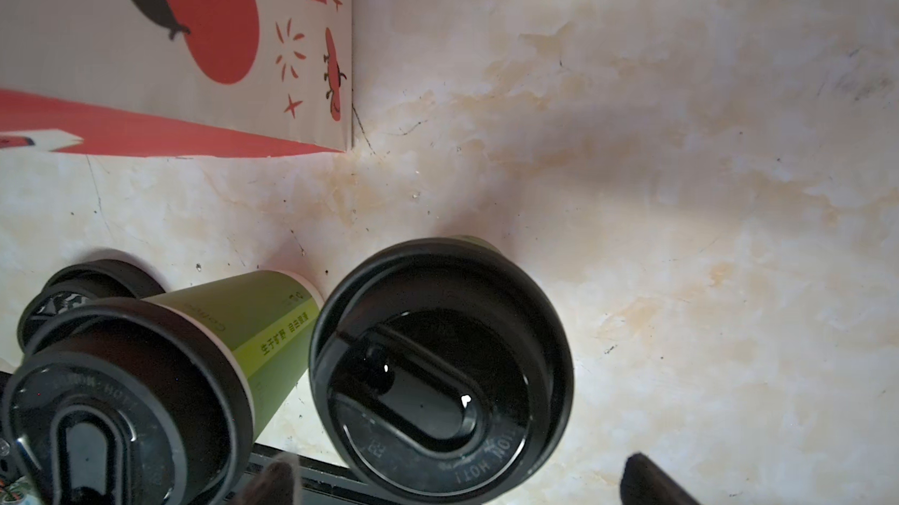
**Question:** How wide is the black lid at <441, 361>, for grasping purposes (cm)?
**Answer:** 7.8 cm

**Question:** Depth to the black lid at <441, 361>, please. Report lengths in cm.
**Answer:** 10.5 cm

